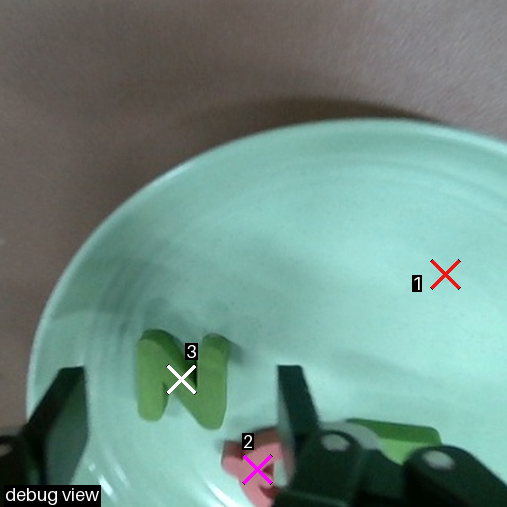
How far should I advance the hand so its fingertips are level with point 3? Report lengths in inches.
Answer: Approx. 0.7 inches
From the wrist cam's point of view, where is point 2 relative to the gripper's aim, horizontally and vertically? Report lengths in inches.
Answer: 1.0 inches to the right and 1.5 inches down
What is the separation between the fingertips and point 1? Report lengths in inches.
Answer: Approx. 3.4 inches
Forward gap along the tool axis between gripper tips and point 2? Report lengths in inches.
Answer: Approx. 0.8 inches
